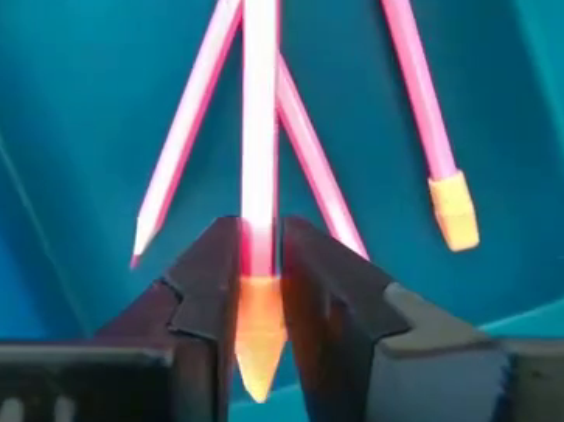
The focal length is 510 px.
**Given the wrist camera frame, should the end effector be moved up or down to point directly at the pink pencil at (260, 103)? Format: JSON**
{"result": "up"}

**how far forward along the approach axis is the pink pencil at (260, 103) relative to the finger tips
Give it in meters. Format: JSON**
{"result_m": 0.010}

